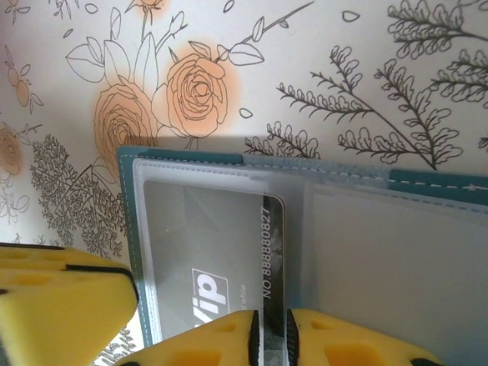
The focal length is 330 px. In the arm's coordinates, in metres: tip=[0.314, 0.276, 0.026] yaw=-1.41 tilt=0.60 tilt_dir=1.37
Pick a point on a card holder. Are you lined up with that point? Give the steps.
Card holder: pixel (430, 271)
Spot straight below the gripper: (275, 322)
Error right in the image ≈ 0.038 m
Error up in the image ≈ 0.024 m
Image right, in the arm's axes = (cos(yaw), sin(yaw)) = (cos(-1.41), sin(-1.41)) = (0.160, -0.987)
Image up, in the arm's axes = (-sin(yaw), cos(yaw)) = (0.987, 0.160)
Move = error right × image right + error up × image up = 0.038 × (0.160, -0.987) + 0.024 × (0.987, 0.160) = (0.030, -0.034) m
Goal = tip + move = (0.314, 0.276) + (0.030, -0.034) = (0.344, 0.242) m
Length of the move = √(0.030² + (-0.034)²) = 0.045 m
Lined up (within 0.02 m)? 0.045 ≥ 0.02, so no
